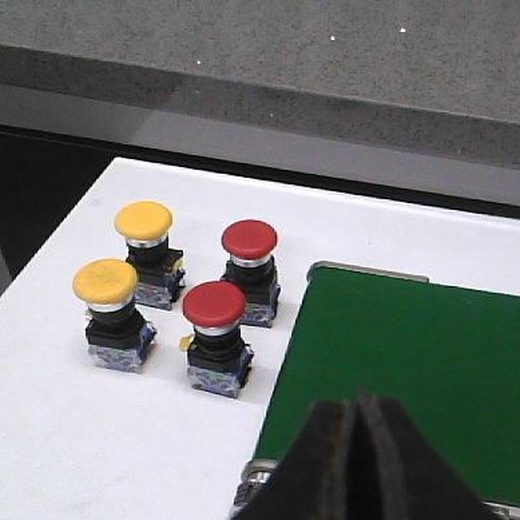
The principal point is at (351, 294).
Roughly where is the red button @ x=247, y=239 relative to the camera, in inches? Use x right, y down, z forward for the axes and give x, y, z.
[-2.8, -1.4, 17.5]
